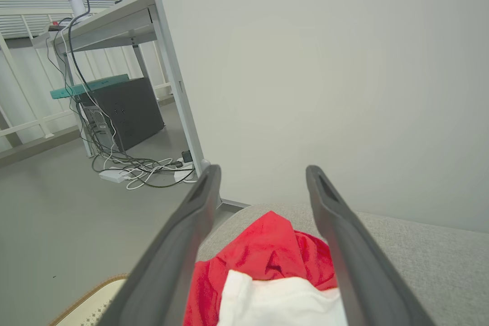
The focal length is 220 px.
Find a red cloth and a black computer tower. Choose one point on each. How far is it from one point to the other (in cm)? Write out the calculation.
Red cloth: at (273, 252), depth ≈ 19.0 cm
Black computer tower: at (126, 98), depth ≈ 153.3 cm
Gap in the image plane ≈ 112.1 cm
Depth gap = 153.3 − 19.0 = 134.3 cm
Distance = √(gap in the image plane² + depth gap²) = √(112.1² + 134.3²) = 174.9 cm
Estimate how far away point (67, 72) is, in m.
1.251
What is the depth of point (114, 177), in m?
1.255
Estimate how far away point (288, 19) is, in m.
0.447
